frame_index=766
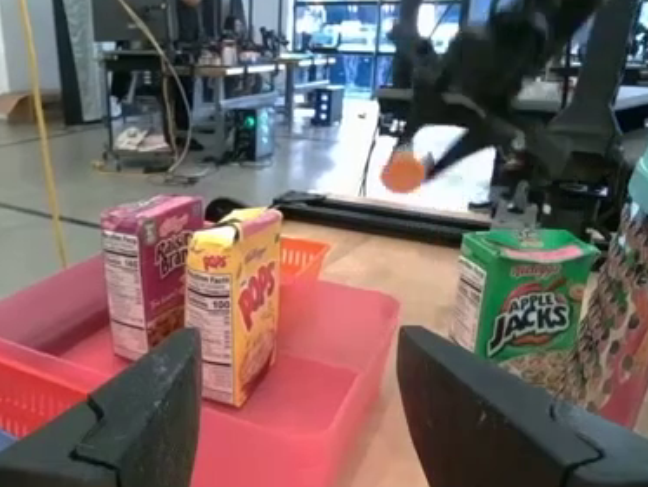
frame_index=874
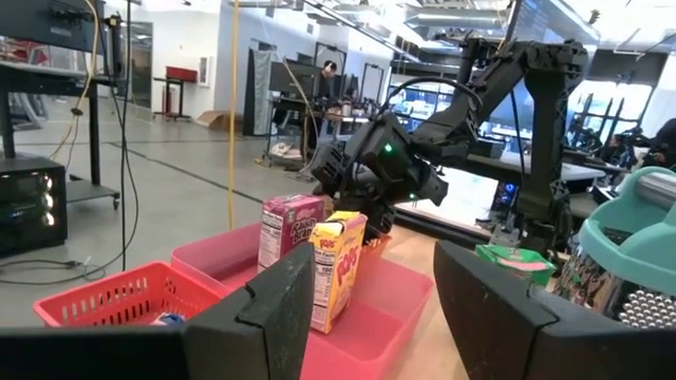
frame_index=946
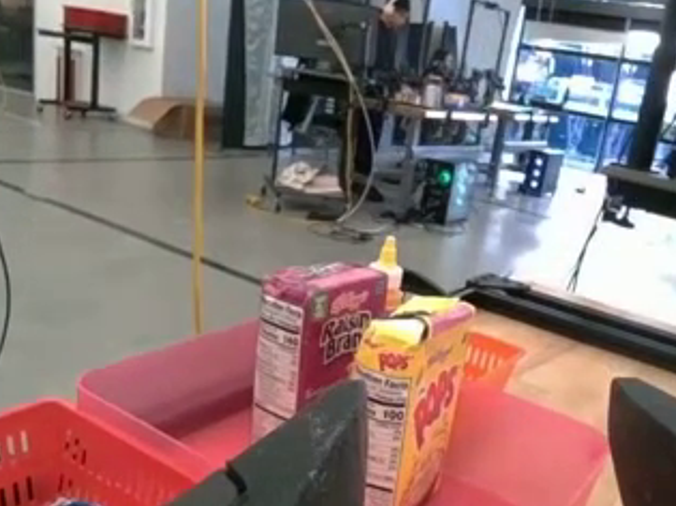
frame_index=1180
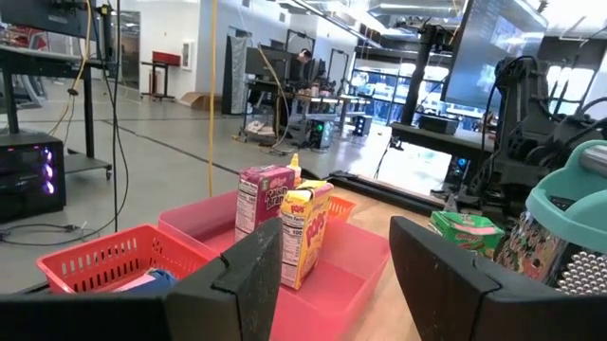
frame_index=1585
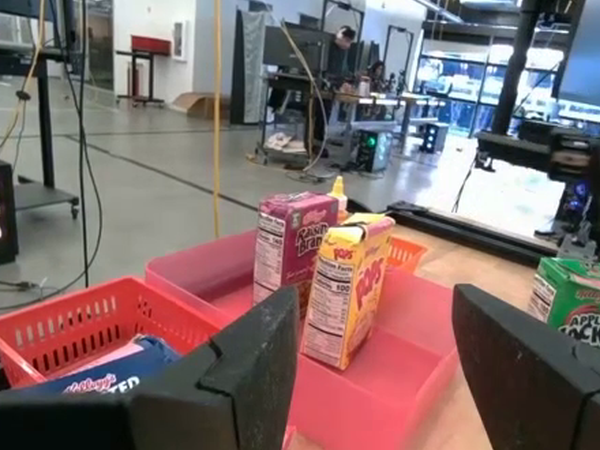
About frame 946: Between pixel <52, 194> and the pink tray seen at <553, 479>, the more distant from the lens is pixel <52, 194>.
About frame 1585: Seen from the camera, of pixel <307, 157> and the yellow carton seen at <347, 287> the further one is pixel <307, 157>.
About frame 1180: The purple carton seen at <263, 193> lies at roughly 39.9 centimeters from the camera.
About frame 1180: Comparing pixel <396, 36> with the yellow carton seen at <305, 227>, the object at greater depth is pixel <396, 36>.
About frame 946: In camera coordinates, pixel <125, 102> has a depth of 619.6 centimeters.
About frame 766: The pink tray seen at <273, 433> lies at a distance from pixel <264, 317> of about 14.6 centimeters.
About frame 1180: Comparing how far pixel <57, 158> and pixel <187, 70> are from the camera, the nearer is pixel <57, 158>.
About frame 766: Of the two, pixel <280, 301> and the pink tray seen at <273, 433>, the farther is pixel <280, 301>.
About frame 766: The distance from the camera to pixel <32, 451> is 5.7 centimeters.
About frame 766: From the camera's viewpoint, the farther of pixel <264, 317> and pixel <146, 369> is pixel <264, 317>.
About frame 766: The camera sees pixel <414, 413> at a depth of 9.9 centimeters.
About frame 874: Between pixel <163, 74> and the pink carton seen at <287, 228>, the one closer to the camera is the pink carton seen at <287, 228>.
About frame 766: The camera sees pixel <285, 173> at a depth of 434.0 centimeters.
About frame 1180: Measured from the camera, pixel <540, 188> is 28.8 centimeters away.
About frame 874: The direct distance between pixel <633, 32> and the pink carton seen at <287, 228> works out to 570.2 centimeters.
